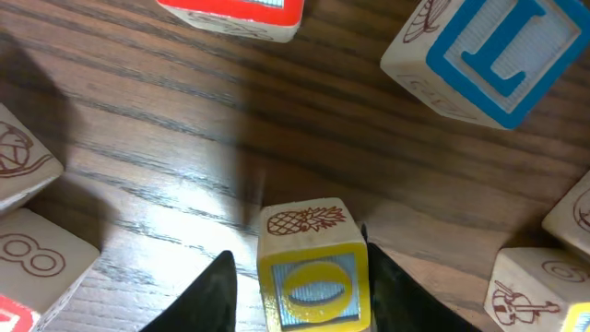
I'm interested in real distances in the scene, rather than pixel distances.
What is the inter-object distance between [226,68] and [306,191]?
0.159ft

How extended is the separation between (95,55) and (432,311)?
0.111 m

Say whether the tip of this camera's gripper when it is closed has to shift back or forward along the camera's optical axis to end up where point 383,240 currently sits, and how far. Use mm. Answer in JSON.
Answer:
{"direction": "forward", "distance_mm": 19}

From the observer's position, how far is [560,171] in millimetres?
111

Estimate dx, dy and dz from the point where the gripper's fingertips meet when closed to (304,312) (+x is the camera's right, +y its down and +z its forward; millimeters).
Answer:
(3, 4, -16)

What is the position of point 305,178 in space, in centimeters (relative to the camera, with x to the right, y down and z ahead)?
(0.5, 0.5, 10.5)

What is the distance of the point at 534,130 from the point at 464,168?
0.091 ft

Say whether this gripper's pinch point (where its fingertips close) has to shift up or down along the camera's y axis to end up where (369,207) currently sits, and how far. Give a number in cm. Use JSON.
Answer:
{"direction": "up", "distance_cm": 1.9}

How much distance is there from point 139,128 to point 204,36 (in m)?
0.036

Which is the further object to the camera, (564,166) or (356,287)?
(564,166)

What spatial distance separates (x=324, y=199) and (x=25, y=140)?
96 mm

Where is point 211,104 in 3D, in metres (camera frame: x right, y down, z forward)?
(-0.026, -0.019, 0.095)

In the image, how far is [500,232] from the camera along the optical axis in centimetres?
11.7

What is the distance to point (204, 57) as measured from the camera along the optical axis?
3.59 inches

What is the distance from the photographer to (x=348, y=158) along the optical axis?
0.340 feet

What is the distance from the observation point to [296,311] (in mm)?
78

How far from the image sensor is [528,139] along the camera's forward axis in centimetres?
10.7

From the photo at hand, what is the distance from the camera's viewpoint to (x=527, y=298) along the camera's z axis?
0.329 ft

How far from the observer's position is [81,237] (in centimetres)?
10.5

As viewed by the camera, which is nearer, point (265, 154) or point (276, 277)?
point (276, 277)

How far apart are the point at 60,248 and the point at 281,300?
77 mm

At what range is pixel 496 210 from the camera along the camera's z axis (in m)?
0.114

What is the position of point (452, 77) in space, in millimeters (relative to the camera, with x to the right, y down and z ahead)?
(37, -20, 69)

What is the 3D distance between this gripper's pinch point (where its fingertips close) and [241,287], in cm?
3.1
